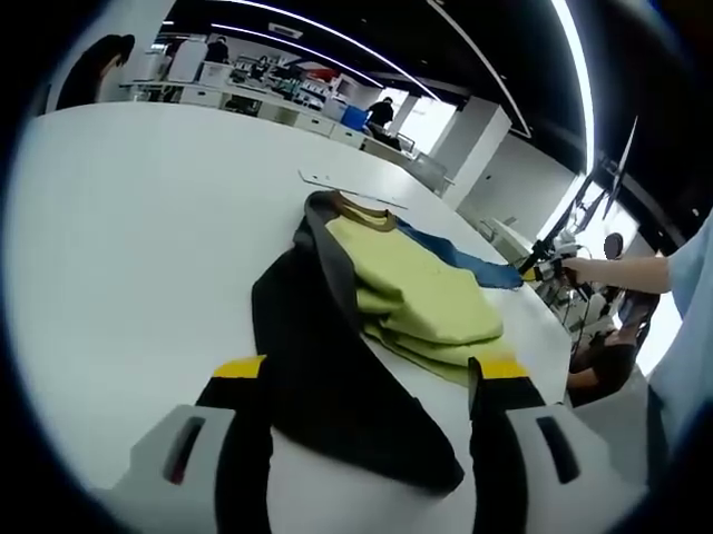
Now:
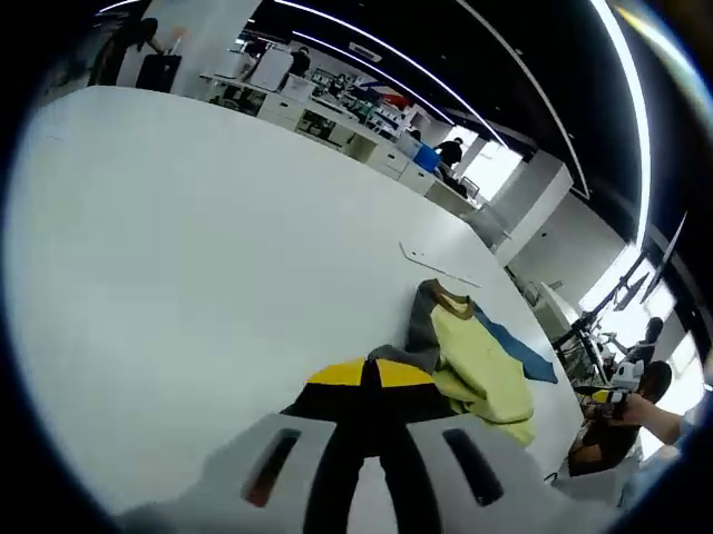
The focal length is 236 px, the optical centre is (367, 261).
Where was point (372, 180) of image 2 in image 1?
[280, 131]
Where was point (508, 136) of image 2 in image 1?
[439, 89]
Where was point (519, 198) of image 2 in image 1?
[458, 145]
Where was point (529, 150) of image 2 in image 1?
[462, 99]
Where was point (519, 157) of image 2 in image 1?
[453, 107]
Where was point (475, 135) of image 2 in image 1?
[405, 93]
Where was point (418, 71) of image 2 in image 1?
[340, 40]
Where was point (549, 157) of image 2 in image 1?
[483, 102]
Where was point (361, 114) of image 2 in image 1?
[285, 91]
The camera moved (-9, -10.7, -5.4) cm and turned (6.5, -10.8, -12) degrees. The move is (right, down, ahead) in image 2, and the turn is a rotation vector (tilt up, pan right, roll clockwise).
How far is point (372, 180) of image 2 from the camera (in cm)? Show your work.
Match in image 1: (280, 131)
Lens distortion: too large to triangulate
Estimated depth: about 80.2 cm
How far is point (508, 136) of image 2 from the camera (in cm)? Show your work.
Match in image 1: (439, 89)
Lens distortion: too large to triangulate
Estimated depth: about 441.0 cm
